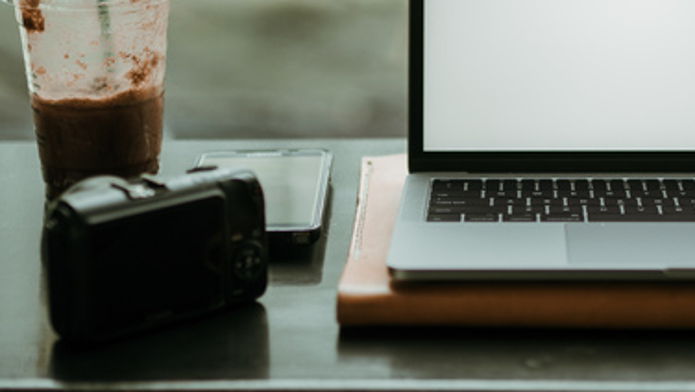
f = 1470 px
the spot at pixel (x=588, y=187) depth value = 80.8 centimeters.
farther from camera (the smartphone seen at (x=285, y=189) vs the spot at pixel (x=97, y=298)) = The smartphone seen at (x=285, y=189).
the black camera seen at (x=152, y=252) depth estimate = 68.0 centimeters.
